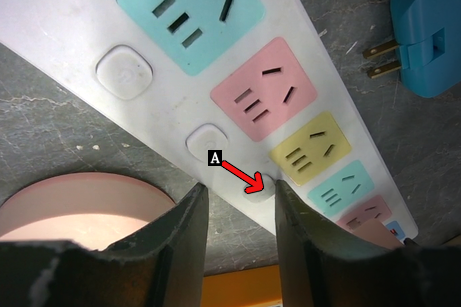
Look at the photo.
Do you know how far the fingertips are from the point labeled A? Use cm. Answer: about 1.1 centimetres
